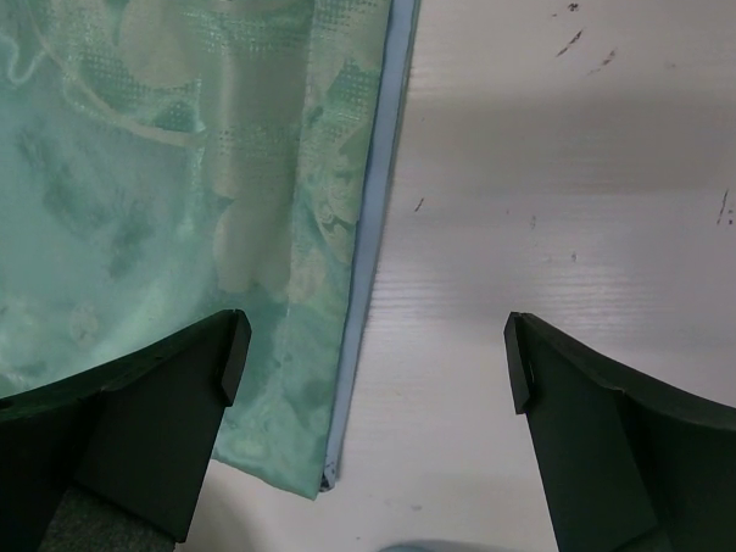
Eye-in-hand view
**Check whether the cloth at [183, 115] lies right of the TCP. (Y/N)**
N.

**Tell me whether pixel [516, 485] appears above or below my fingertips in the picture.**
Below.

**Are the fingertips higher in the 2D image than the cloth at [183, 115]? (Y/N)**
N.

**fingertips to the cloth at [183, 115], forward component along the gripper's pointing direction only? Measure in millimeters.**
87 mm.

